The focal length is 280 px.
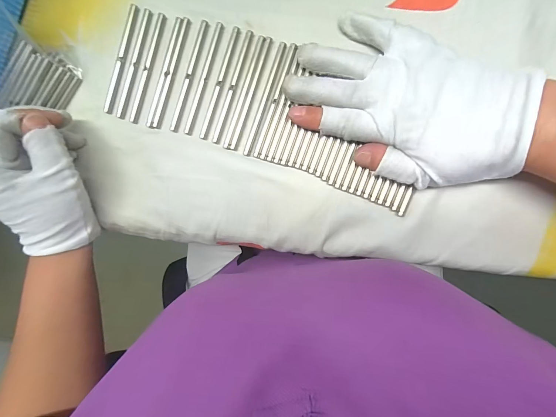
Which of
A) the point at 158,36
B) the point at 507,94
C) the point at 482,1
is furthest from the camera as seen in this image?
the point at 158,36

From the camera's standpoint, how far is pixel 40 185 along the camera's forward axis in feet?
0.666

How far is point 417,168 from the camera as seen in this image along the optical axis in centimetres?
19.0

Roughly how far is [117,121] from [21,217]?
0.104 m

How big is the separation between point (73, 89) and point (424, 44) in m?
0.286

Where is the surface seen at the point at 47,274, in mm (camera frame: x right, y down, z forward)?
(-183, 53, 223)

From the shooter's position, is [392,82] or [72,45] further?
[72,45]

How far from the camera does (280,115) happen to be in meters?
0.226

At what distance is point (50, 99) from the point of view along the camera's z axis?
244 mm

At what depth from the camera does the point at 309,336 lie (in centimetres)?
15.9

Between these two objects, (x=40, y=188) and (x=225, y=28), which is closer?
(x=40, y=188)

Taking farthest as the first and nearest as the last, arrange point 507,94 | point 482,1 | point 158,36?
point 158,36
point 482,1
point 507,94

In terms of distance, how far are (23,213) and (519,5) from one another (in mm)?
387

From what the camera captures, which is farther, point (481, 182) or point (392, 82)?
point (481, 182)

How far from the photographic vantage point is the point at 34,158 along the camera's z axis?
0.665 feet

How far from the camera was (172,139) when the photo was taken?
9.54 inches

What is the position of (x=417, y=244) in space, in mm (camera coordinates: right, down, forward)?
(109, 29, 220)

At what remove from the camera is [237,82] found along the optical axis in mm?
229

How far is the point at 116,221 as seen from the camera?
258 millimetres

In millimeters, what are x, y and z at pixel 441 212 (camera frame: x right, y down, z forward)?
(125, 3, 215)

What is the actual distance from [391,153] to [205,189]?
15.0 cm

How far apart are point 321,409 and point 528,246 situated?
0.194 m

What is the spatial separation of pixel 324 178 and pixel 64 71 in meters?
0.238
